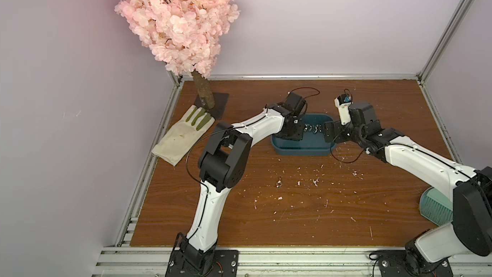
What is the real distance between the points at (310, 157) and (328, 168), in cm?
7.8
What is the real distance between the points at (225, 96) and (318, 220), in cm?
65.3
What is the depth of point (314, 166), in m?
0.950
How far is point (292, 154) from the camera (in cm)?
97.9
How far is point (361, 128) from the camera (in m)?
0.672
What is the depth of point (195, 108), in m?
1.109
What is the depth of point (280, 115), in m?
0.737
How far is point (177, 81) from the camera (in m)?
1.259
